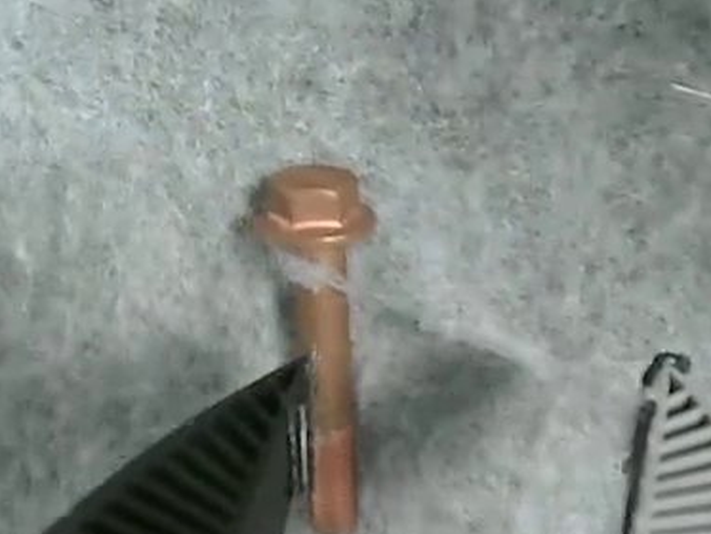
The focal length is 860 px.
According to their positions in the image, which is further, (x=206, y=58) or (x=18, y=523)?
(x=18, y=523)

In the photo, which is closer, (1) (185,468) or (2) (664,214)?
(1) (185,468)

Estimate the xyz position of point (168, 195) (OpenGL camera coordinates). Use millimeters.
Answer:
(-35, 13, -160)

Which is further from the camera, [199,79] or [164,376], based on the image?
[164,376]

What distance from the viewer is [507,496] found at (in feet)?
0.56

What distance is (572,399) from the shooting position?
0.529 feet

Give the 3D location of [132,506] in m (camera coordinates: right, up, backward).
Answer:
(-0.025, -0.027, -0.098)

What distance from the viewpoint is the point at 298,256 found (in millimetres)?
157

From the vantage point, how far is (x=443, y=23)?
0.14 meters

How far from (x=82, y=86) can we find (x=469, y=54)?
0.07 metres

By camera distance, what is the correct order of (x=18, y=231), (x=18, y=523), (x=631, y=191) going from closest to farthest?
(x=631, y=191) → (x=18, y=231) → (x=18, y=523)

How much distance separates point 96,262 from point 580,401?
96 millimetres

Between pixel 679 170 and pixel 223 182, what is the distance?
79mm

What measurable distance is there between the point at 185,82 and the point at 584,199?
7.3 cm

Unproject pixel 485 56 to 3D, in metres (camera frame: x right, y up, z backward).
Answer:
(0.022, 0.035, -0.142)

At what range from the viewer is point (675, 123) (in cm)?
14.0

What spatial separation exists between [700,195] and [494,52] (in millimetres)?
42

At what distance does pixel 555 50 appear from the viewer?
0.459ft

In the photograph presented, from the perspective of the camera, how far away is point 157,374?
174mm

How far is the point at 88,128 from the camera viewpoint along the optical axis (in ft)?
0.52

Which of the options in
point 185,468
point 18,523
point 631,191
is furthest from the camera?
point 18,523

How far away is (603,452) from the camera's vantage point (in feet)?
0.54

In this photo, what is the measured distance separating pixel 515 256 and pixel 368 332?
0.103ft
